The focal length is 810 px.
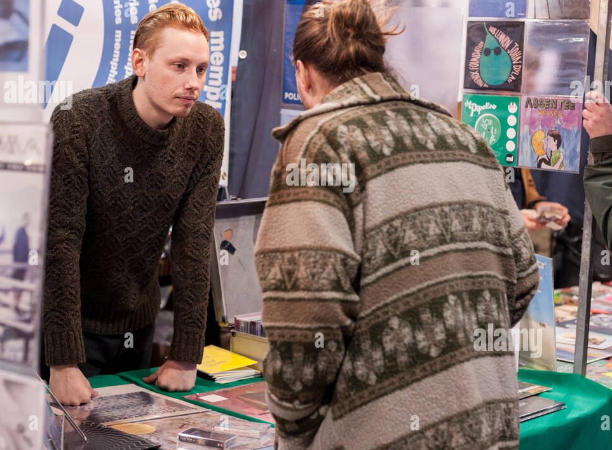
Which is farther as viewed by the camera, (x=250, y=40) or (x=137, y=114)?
(x=250, y=40)

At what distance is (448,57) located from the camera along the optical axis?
3.11 m

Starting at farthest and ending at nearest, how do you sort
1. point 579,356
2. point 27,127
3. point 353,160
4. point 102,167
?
1. point 579,356
2. point 102,167
3. point 353,160
4. point 27,127

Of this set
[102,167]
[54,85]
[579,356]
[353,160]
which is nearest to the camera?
[353,160]

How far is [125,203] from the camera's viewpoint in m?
2.26

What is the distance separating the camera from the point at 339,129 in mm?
1357

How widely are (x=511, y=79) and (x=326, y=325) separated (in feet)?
5.23

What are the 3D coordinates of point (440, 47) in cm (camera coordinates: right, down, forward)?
(52, -69, 312)

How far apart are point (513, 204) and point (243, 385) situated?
1174 millimetres

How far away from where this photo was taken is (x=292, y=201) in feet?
4.42

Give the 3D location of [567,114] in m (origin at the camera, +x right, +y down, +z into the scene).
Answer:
(0.82, -0.35, 2.52)

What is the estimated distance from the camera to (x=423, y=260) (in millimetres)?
1386

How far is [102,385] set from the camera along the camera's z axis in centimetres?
235

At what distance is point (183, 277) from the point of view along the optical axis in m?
2.37

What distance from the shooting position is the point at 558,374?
2.55 meters

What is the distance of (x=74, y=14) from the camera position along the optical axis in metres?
3.22

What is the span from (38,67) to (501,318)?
90cm

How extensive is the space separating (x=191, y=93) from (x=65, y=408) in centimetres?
90

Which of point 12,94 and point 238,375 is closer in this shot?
point 12,94

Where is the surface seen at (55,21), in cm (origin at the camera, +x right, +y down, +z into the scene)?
(-98, -80, 317)

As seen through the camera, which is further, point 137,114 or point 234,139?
point 234,139

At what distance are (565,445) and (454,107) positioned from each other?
1.47m

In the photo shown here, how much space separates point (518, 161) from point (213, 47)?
4.89 ft
